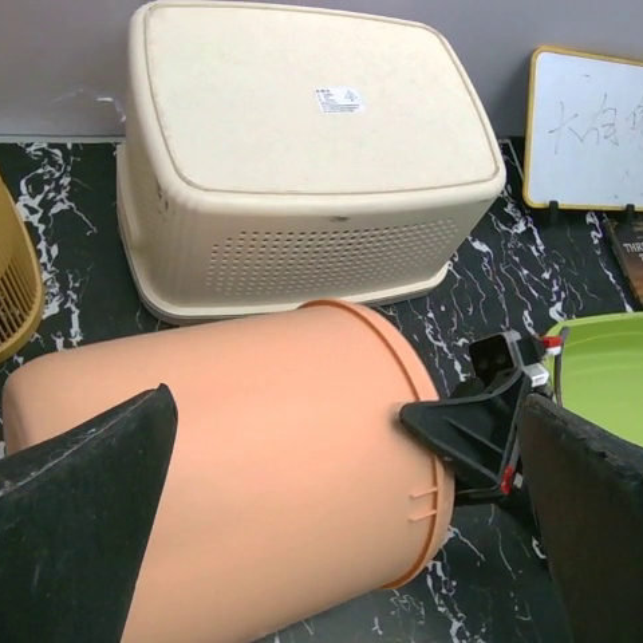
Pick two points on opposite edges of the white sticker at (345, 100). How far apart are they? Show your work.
Actual size ≈ 4.4 cm
Endpoints: (316, 100), (362, 100)
Size in the image = 362 - 316 = 46 px
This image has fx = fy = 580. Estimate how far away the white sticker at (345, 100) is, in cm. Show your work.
Depth = focal length * actual size / size in the image = 580 * 4.4 / 46 = 55.5 cm
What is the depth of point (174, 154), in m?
0.453
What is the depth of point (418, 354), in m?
0.682
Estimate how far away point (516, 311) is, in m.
0.756
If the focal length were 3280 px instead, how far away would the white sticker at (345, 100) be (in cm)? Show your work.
Depth = focal length * actual size / size in the image = 3280 * 4.4 / 46 = 313.7 cm
